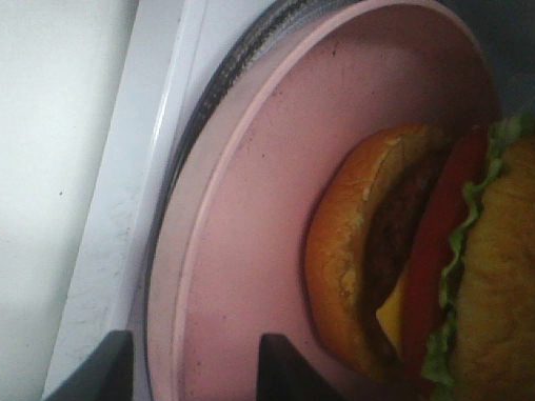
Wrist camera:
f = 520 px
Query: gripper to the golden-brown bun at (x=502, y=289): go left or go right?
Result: Right
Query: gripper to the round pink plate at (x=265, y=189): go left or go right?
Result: Right
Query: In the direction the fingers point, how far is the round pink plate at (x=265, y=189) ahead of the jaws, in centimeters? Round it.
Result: 7 cm
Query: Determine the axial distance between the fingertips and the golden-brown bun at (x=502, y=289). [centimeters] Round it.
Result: 2 cm
